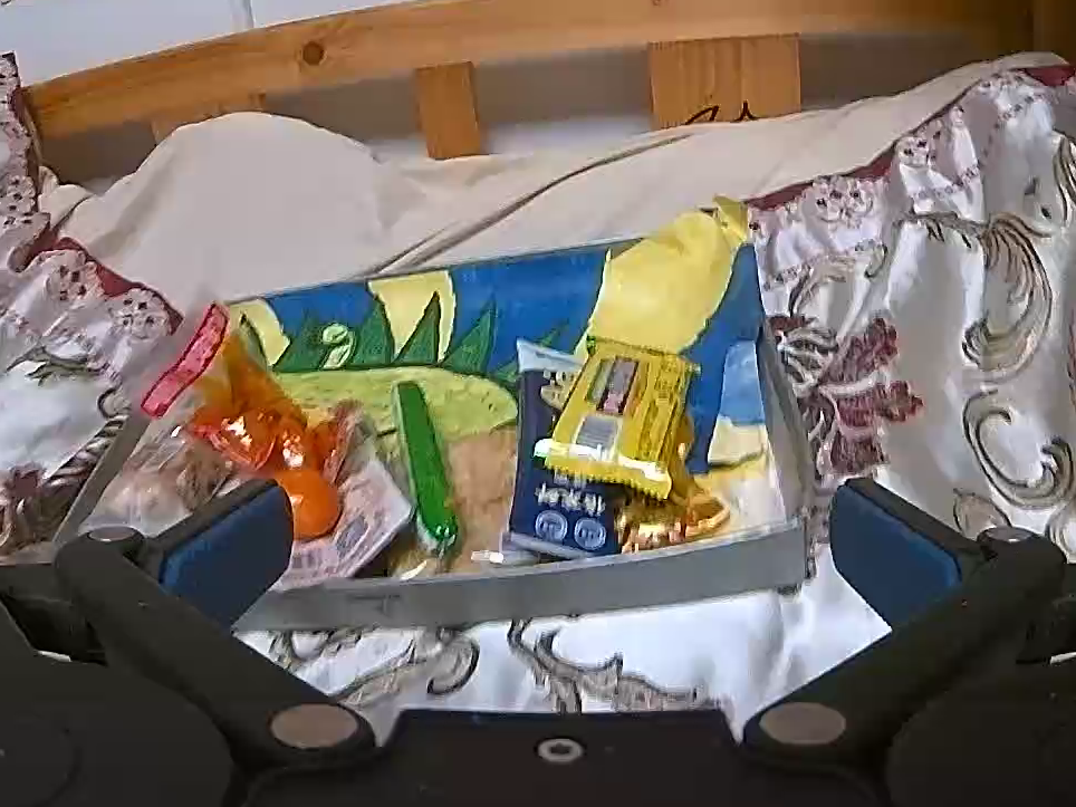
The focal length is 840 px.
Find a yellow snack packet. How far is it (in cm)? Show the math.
Position in the image: (616, 429)
Opposite edges: (568, 401), (681, 430)
Size in pixels = √((681 - 568)² + (430 - 401)²) = 117 px
Real size ≈ 5.2 cm
Depth = focal length · real size / size in pixels = 840 · 5.2 / 117 = 37.3 cm
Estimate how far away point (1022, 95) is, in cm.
44.1
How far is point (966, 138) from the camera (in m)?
0.473
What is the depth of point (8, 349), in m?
0.489
